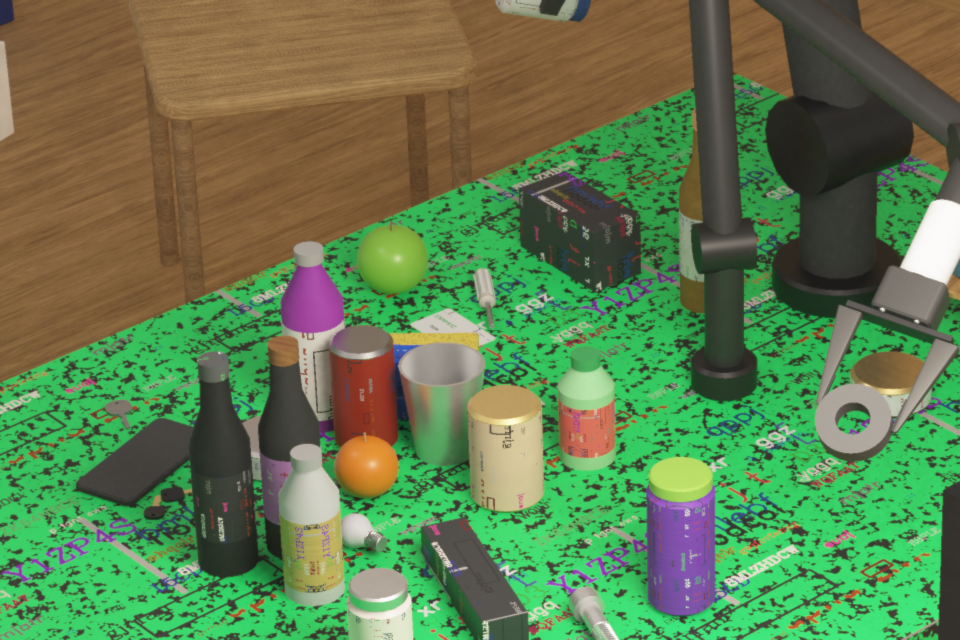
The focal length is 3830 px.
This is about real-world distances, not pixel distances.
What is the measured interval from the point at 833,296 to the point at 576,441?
40.4cm

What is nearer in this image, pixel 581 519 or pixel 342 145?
pixel 581 519

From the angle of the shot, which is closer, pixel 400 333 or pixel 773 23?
pixel 400 333

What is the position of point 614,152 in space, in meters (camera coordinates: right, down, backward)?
(0.158, -0.197, -4.501)

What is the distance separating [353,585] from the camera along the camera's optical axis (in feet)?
11.63

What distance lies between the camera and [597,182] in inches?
174.70

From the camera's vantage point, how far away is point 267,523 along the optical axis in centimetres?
377.1

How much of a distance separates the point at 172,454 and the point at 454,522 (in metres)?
0.35

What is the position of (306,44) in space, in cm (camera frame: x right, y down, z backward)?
(-23.9, -37.9, -526.1)

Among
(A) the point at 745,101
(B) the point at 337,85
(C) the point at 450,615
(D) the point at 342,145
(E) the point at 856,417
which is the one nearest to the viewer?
(C) the point at 450,615

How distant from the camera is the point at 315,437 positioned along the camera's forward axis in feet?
12.21

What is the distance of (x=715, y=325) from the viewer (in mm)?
3977

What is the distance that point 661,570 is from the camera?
3.64 meters

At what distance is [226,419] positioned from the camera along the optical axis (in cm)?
368.0

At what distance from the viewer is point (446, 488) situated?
3879 millimetres

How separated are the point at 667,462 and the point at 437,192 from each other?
7.388 ft

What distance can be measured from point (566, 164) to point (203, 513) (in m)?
0.92
